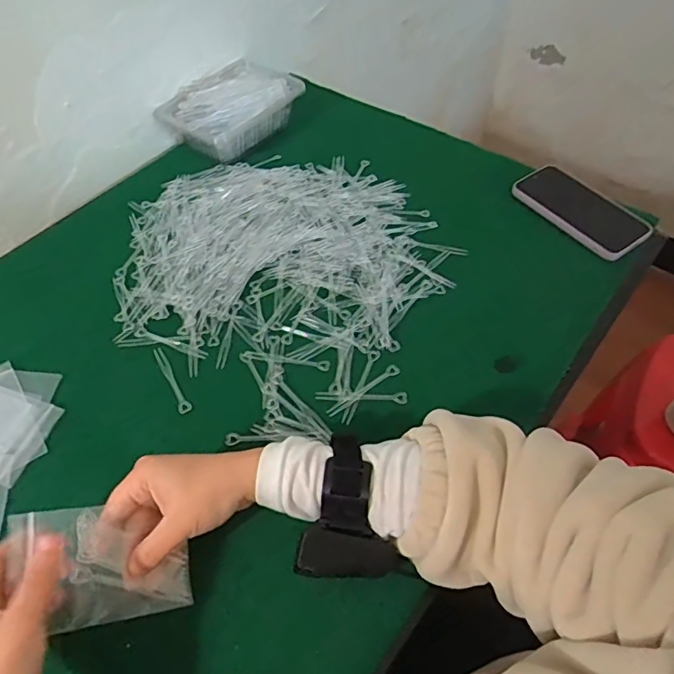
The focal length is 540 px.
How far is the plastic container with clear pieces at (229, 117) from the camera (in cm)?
75.7
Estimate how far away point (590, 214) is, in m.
0.66
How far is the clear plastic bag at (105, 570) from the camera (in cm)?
38.7
